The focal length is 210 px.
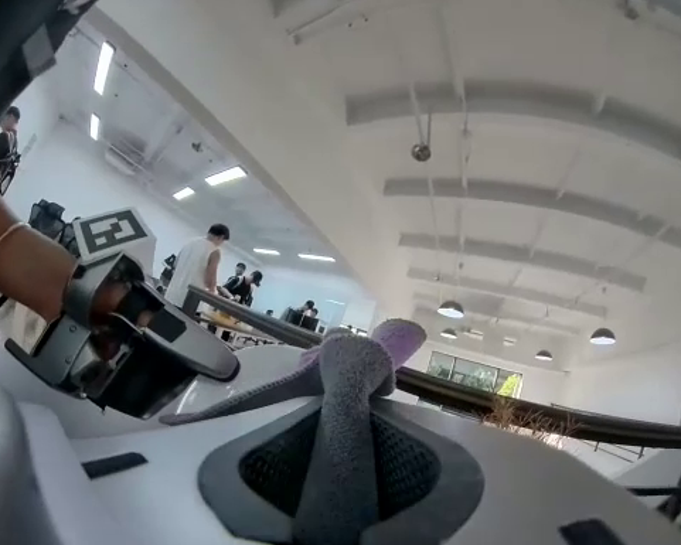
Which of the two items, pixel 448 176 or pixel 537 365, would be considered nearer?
pixel 448 176

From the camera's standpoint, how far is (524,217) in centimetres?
291.1

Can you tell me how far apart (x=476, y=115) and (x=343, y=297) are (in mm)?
5001

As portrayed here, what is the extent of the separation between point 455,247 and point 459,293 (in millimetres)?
2222

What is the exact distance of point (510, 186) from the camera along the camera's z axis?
264.7 cm

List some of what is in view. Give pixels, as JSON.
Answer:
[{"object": "cloth", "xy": [346, 380]}]

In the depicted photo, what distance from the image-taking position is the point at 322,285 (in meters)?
6.391

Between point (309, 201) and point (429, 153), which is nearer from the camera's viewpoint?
point (429, 153)

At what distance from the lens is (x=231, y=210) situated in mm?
6952

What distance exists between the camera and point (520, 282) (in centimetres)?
435.0

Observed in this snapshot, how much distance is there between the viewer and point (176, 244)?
5766mm

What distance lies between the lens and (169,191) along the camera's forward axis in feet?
17.210

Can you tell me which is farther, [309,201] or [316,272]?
[316,272]

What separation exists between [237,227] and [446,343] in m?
8.233

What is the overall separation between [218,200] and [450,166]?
6.591 metres

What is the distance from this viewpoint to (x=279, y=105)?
1.773 meters

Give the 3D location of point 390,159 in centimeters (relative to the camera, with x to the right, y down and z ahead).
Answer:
(77.0, -181.3, 319.6)

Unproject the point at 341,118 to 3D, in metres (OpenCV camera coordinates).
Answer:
(0.007, -2.062, 2.572)
